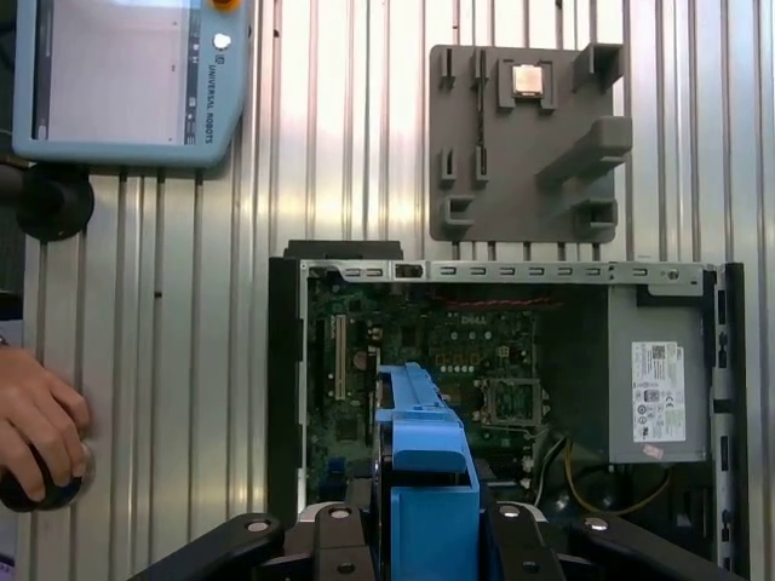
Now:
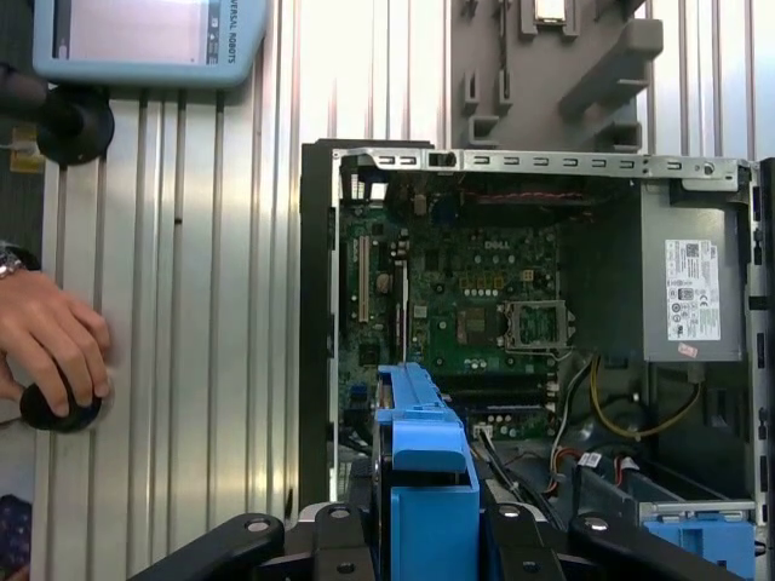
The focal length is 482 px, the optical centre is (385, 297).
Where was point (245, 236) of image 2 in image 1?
[224, 309]
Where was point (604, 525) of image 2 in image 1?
on the gripper
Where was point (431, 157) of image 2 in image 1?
[398, 269]
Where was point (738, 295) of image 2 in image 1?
[703, 397]
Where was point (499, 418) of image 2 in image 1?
hidden
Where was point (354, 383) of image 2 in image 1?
[331, 458]
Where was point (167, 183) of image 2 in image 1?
[147, 256]
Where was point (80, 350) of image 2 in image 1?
[58, 433]
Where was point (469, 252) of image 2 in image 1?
[445, 328]
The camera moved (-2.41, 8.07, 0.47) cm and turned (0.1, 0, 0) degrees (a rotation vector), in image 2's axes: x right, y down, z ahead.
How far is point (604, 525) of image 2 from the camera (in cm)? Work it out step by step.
Match in image 1: it moves with the camera, so can't triangulate
Estimated depth ≈ 11.2 cm
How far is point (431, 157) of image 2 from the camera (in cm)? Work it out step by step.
Match in image 1: (398, 269)
Lens distortion: small
With the camera's turn undone = (398, 269) rotated by (-0.1, 0, 0) degrees = (398, 270)
Disparity in y = 270 - 157 = 113 px
Pixels from centre = 270 - 297 = -27 px
Depth = (focal length * move down - pixels from centre * move ahead) / disparity = (482 * 8.07 - (-27) * 0.47) / 113 = (3889.74 - (-12.69)) / 113 = 3902.43 / 113 = 34.5 cm
